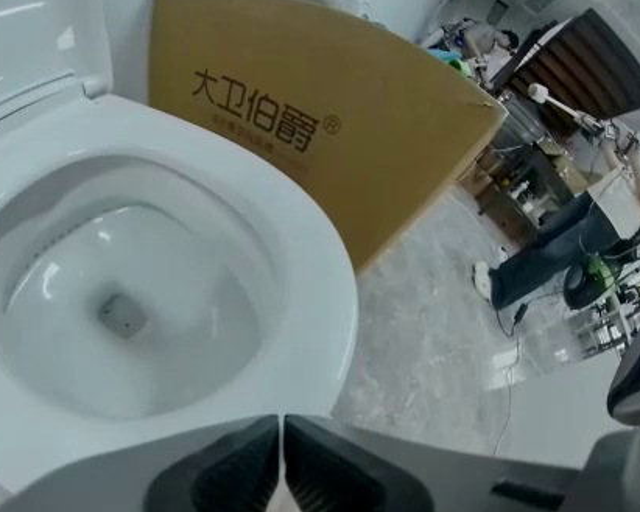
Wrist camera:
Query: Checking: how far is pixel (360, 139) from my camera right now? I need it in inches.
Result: The camera is 16.7 inches from pixel (360, 139).
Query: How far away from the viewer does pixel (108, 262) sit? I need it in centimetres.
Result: Around 30.7 centimetres.
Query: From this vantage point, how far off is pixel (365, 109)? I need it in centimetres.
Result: The camera is 39.2 centimetres from pixel (365, 109).
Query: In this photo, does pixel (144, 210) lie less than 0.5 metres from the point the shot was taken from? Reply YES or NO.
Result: YES
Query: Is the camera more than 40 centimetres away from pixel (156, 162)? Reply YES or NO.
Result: NO
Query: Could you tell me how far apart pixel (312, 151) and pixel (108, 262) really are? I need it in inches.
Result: ~17.2 inches
